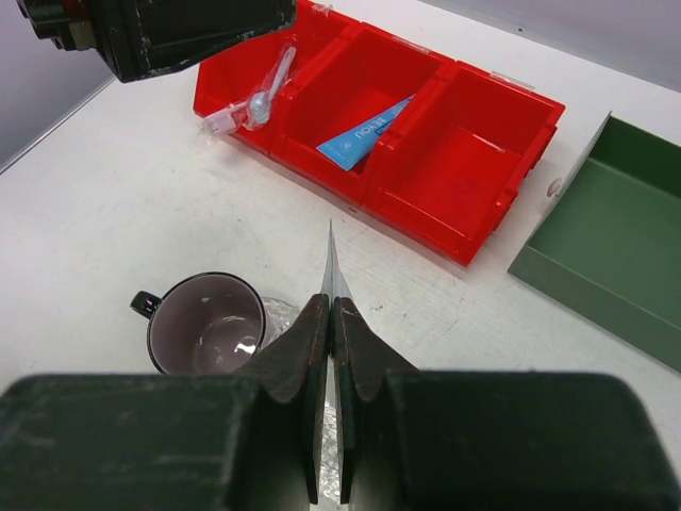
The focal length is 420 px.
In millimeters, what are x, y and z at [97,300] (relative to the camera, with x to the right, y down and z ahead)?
(-244, 47, 420)

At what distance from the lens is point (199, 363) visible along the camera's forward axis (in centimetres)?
37.2

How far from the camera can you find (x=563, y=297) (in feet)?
1.25

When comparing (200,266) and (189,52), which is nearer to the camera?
(189,52)

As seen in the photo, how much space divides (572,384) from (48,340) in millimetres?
484

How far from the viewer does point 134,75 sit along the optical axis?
5.78 inches

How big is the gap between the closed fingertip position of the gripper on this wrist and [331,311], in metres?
0.01

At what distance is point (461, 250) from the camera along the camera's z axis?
1.257ft

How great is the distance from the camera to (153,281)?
42.6cm

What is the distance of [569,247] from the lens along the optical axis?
1.362 feet

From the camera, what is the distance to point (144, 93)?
55.1 cm

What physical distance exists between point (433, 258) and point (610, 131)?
0.739ft

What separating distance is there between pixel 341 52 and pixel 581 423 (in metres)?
0.48

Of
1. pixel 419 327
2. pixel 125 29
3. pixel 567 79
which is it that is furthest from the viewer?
pixel 567 79

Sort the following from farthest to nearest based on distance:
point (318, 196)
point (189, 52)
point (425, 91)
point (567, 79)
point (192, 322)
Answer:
point (567, 79) → point (318, 196) → point (425, 91) → point (192, 322) → point (189, 52)

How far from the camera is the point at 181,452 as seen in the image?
30 mm

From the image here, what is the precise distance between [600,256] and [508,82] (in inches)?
7.69

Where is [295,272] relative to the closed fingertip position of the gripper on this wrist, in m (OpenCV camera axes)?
(-0.040, -0.001, 0.273)

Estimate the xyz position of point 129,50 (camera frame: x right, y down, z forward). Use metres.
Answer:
(-0.071, -0.070, 0.142)

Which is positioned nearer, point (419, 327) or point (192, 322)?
point (192, 322)

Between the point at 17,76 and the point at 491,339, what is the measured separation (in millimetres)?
634

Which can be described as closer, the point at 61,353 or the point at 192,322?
the point at 192,322

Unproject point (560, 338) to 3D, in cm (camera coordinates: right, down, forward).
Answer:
(20.1, 7.6, 37.7)

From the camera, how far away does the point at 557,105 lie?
0.40 meters

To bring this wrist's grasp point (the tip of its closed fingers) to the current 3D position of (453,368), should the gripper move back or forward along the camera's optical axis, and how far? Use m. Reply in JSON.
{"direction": "forward", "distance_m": 0.222}

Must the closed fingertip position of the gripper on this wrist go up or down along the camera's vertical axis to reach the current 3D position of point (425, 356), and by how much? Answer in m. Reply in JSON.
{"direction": "down", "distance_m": 0.073}

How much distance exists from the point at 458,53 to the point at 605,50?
196 mm
